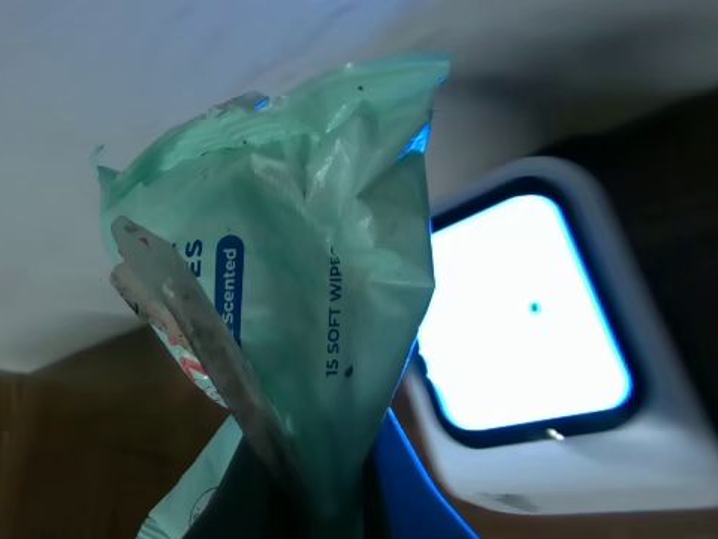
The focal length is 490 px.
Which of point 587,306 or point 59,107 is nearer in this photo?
point 587,306

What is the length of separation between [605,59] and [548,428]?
13.9cm

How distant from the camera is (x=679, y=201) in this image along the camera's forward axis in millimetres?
219

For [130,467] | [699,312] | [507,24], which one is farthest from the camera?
[130,467]

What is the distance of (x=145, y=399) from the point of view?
1.469ft

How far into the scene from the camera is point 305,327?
77mm

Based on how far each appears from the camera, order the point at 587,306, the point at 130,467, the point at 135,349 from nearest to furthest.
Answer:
the point at 587,306
the point at 130,467
the point at 135,349

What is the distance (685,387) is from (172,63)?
0.196 metres

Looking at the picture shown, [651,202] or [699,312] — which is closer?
[699,312]

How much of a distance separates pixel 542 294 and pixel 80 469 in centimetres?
52.9

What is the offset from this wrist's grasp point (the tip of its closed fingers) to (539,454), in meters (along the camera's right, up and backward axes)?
(0.065, -0.023, -0.062)

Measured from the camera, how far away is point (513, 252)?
6.46 inches

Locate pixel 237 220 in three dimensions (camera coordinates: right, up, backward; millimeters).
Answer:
(-21, 8, -82)

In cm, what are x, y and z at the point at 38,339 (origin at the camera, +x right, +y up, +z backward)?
(-34.3, -7.5, -48.4)

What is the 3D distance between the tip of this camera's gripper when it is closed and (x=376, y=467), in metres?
0.033

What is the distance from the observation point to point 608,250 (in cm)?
15.0

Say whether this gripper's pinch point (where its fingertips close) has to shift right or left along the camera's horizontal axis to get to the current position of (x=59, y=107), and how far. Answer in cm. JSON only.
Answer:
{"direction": "left", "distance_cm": 11.5}

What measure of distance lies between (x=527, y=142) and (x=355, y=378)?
0.657ft

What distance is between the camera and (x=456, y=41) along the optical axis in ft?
0.577

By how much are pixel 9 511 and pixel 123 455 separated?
292 mm

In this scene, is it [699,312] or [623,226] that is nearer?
[699,312]

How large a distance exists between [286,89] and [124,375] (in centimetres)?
41.2

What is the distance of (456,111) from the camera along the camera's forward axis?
21.6cm

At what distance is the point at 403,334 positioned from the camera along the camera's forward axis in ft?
0.257

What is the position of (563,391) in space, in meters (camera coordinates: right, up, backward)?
(0.062, -0.037, -0.155)

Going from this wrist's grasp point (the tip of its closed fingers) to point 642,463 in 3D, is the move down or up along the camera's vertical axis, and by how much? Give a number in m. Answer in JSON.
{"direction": "down", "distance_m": 0.019}

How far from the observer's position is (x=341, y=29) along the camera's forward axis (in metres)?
0.167
